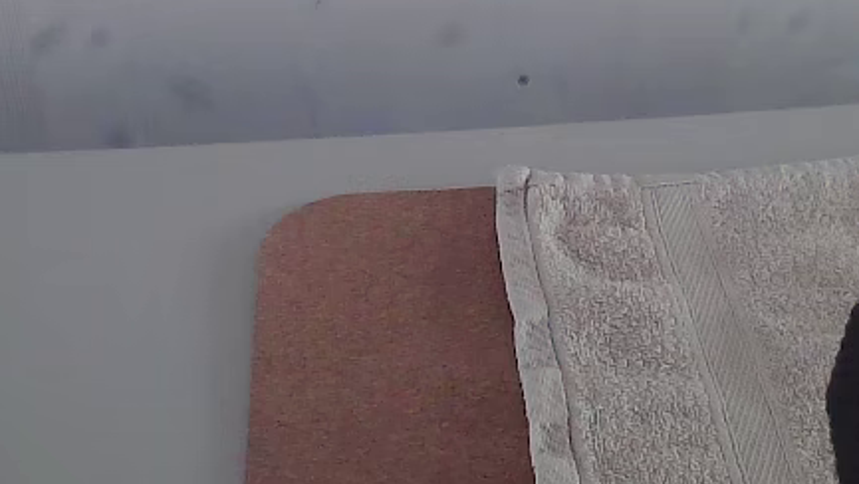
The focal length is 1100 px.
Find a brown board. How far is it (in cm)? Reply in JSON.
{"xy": [387, 417], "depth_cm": 35.5}
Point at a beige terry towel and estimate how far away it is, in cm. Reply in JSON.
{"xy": [683, 308], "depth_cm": 39.2}
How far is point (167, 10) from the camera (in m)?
0.769
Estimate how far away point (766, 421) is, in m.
0.342
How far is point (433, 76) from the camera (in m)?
0.809
